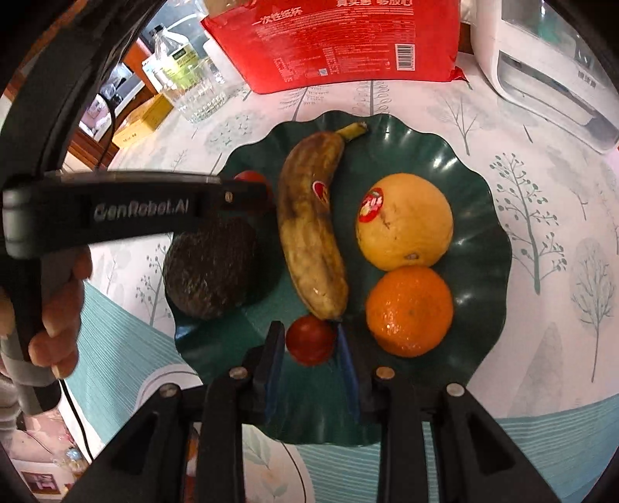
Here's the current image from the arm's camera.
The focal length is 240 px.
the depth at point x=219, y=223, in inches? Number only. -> 5.3
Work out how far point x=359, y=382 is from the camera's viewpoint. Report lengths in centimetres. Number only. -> 7.6
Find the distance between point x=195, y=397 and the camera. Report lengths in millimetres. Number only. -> 67
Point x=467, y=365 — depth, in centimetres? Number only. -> 9.6
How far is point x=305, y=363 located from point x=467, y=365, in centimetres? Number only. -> 8.8
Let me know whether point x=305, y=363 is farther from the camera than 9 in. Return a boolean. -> false
